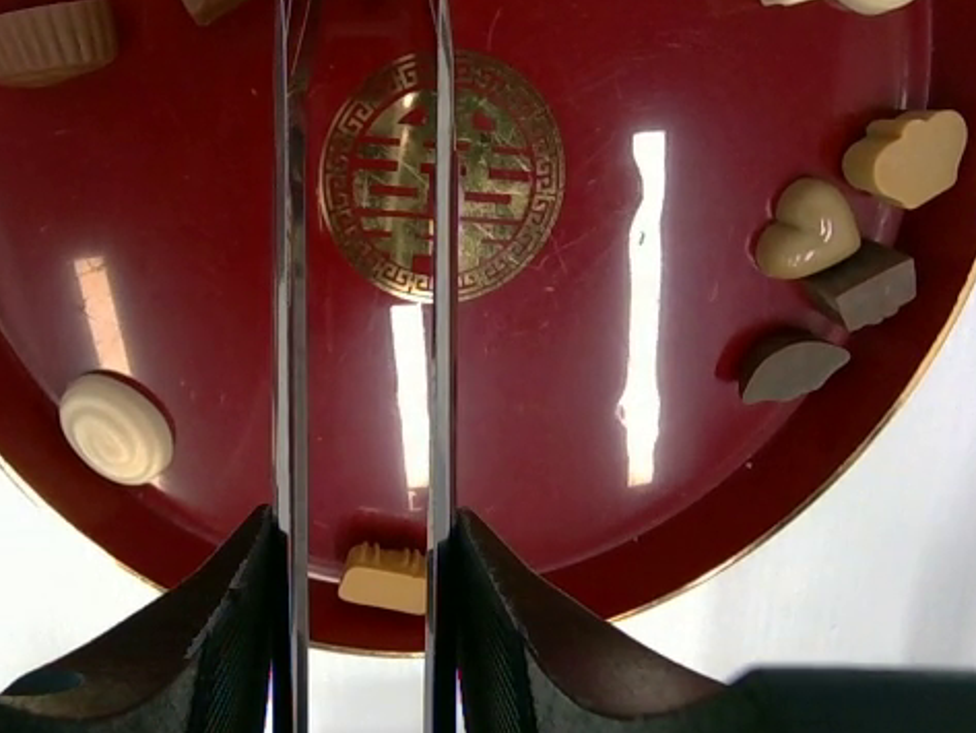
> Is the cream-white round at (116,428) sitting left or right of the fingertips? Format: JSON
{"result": "left"}
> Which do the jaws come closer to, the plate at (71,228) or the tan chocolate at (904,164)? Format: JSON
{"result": "plate"}
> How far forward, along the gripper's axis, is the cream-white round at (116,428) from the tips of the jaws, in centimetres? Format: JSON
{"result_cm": 7.5}
